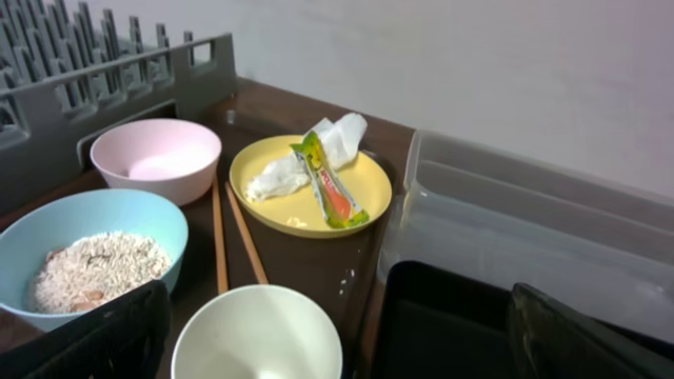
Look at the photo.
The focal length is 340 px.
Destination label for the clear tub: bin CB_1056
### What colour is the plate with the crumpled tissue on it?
Yellow

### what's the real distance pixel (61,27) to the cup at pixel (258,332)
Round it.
roughly 64 centimetres

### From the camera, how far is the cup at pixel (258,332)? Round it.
roughly 21 centimetres

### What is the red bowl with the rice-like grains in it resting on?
That bowl is light blue, not red.

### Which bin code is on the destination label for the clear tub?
CB_1056

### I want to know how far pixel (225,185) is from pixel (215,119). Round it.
roughly 16 centimetres

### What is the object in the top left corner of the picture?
It is a grey plastic rack with rows of upright prongs, like a dish rack.

